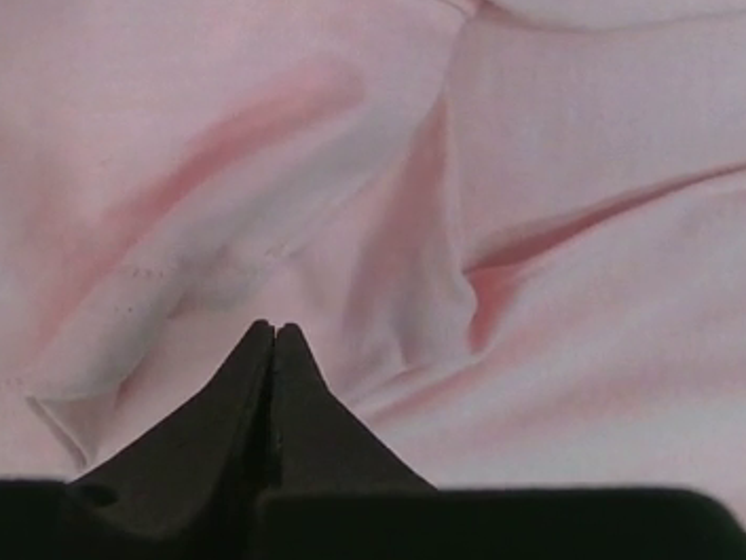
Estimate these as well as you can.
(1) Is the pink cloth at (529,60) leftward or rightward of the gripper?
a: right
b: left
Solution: a
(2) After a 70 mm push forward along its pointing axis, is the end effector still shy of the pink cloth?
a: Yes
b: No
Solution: b
